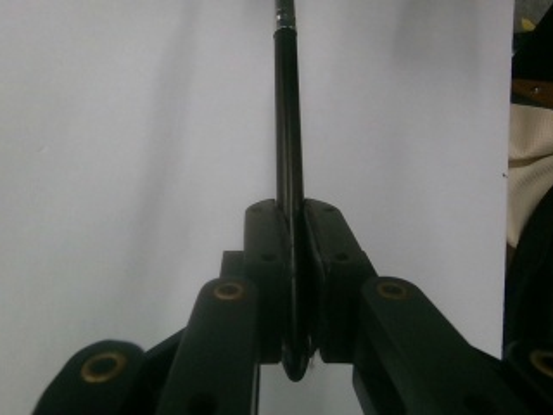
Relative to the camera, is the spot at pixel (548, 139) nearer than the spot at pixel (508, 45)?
no

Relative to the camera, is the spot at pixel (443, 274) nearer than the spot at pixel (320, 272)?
no

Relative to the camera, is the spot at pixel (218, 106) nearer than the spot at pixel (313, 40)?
yes

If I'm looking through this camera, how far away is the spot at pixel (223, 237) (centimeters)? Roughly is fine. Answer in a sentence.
The distance from the camera to the spot at pixel (223, 237) is 16 centimetres.

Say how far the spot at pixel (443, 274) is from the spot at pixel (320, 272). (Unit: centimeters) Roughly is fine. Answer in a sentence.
The 3D distance between the spot at pixel (443, 274) and the spot at pixel (320, 272) comes to 12 centimetres.

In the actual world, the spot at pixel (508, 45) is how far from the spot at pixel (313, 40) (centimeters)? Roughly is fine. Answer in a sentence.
Measured point to point, the spot at pixel (508, 45) and the spot at pixel (313, 40) are 13 centimetres apart.

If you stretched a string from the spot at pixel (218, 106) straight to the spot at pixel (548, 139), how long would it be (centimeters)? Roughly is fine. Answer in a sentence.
The direct distance between the spot at pixel (218, 106) and the spot at pixel (548, 139) works out to 26 centimetres.

